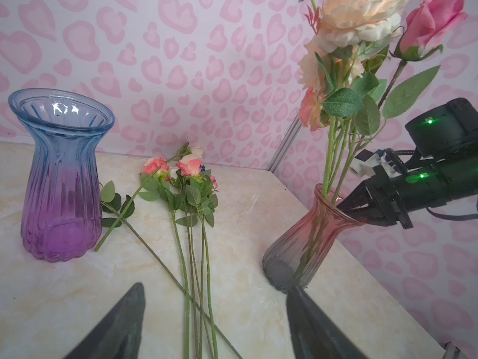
[request] In this image, is the long stem at pixel 107,236 less than 800 millimetres from the tips of the fingers? Yes or no?
[reply] yes
[request] left shift needed to align gripper with the pink vase at pixel 294,257? Yes or no?
[reply] no
[request] The pink vase at pixel 294,257: how far in front of the fingers, along the direction the hand points? (Unit: mm)
[reply] 226 millimetres
